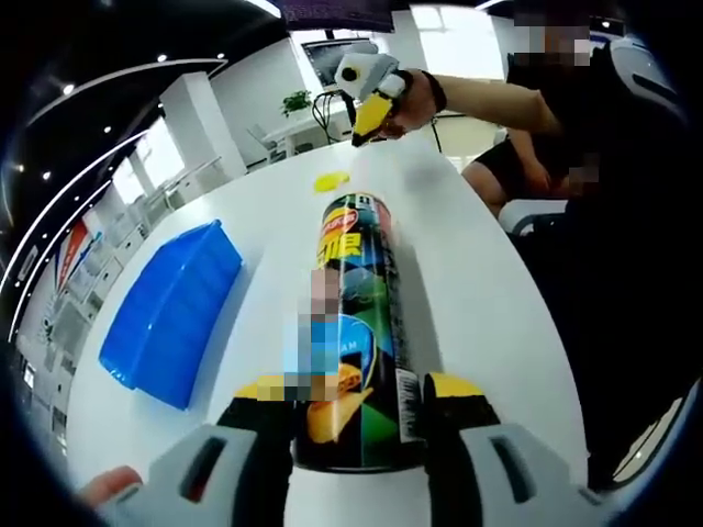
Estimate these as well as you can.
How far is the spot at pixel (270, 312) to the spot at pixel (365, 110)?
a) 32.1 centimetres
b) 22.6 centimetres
b

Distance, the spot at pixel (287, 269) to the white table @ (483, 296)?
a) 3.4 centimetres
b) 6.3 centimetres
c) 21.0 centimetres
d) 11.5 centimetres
c

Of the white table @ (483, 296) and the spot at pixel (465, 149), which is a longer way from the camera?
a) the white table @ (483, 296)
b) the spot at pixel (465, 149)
b

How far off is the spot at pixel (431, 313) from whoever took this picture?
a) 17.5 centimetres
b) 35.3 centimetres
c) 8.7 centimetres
a

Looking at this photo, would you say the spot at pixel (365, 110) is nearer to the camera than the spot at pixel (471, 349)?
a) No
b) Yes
a

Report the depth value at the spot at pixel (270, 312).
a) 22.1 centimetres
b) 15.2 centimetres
a

